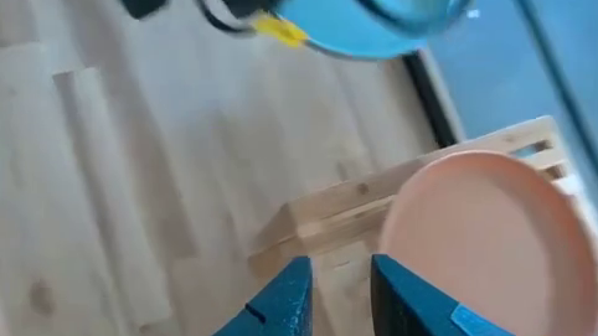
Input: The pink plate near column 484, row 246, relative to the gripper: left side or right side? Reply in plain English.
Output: The pink plate near column 484, row 246 is positioned to the gripper's right.
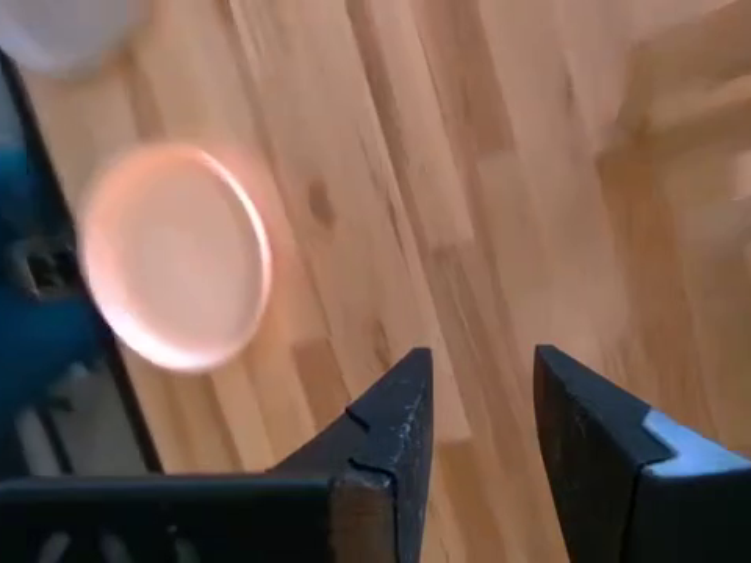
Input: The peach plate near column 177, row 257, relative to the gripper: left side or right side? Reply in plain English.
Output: The peach plate near column 177, row 257 is positioned to the gripper's left.
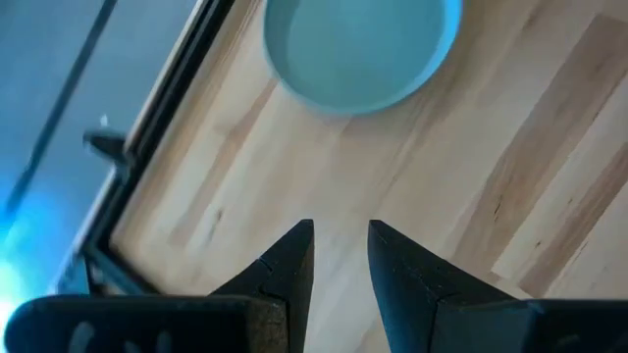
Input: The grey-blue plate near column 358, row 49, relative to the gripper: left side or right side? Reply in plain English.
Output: The grey-blue plate near column 358, row 49 is positioned to the gripper's right.
